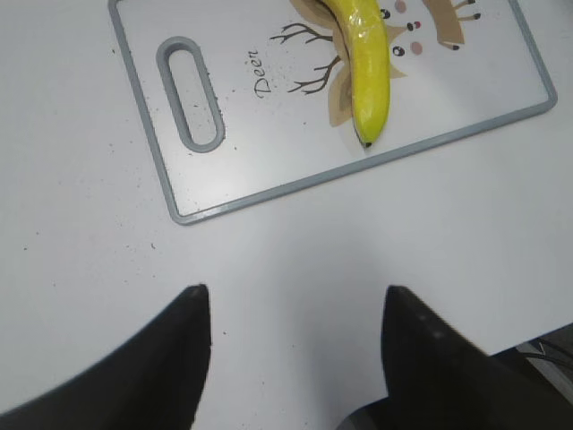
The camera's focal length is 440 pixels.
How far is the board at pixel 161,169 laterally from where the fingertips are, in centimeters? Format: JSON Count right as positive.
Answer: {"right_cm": -11.4}
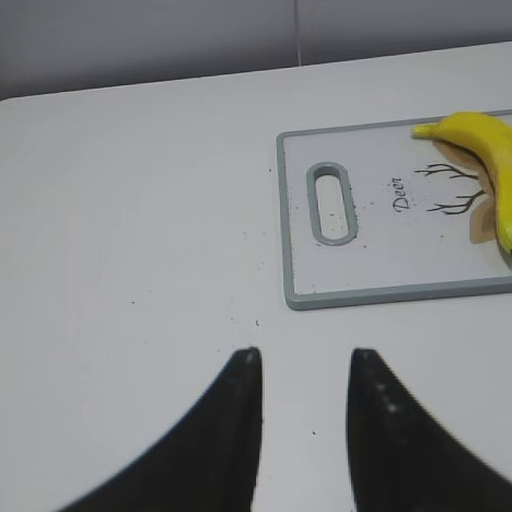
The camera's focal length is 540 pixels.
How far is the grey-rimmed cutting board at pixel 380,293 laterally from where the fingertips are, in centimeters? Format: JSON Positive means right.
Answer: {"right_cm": 6.2}
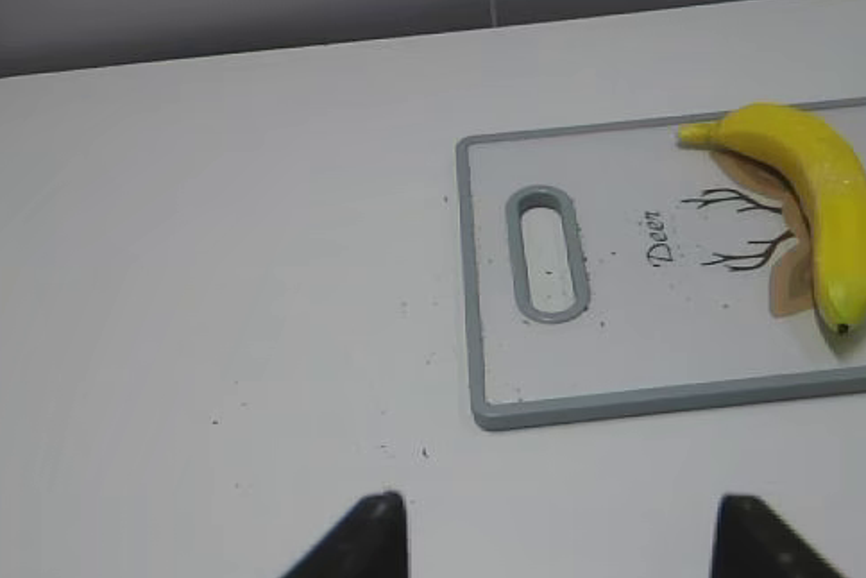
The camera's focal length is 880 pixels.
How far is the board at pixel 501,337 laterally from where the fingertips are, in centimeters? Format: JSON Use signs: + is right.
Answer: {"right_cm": -2.5}
